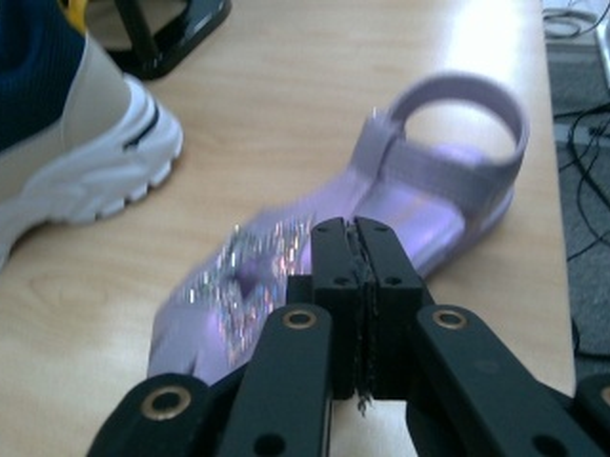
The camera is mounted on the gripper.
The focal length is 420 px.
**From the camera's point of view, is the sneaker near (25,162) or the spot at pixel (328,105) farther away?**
The spot at pixel (328,105).

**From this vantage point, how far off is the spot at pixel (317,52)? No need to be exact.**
0.33 metres.

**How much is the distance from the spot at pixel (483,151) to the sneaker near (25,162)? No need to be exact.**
0.23 metres.

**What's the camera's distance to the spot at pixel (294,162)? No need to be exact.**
0.24 metres.

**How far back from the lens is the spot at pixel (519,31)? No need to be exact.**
0.32 metres.

